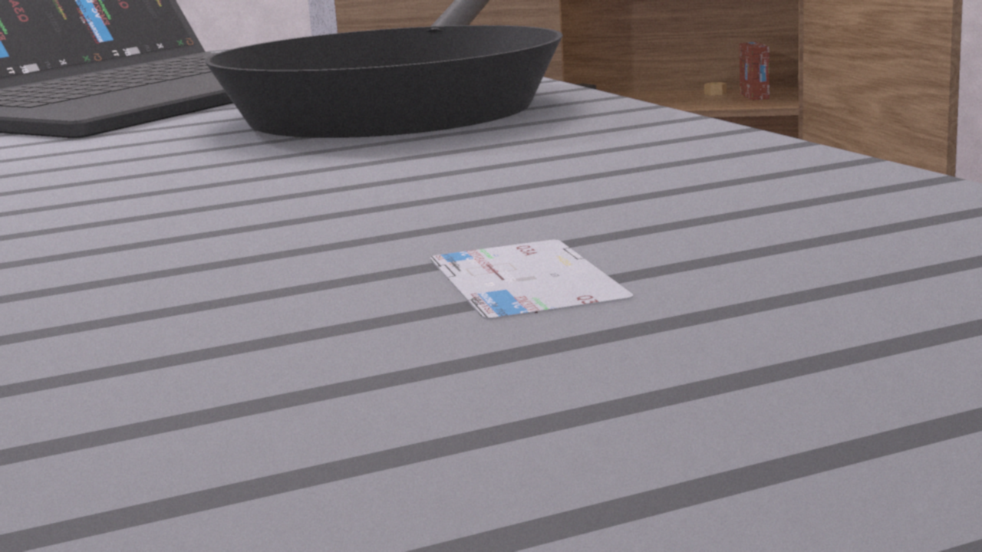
The range from the camera to the card @ x=527, y=279 is forty-seven centimetres.
The range from the camera to pixel x=140, y=143 is eighty-one centimetres.
The range from the camera to the laptop @ x=99, y=67 is one hundred twelve centimetres.
